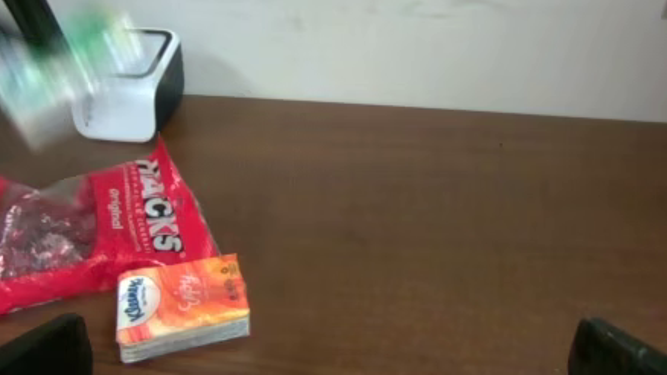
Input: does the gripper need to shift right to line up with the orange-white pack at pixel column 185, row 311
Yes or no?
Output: No.
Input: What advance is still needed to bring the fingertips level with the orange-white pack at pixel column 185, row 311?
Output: 15.1 cm.
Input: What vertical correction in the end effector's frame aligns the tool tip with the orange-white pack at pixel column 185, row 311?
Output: 12.8 cm down.
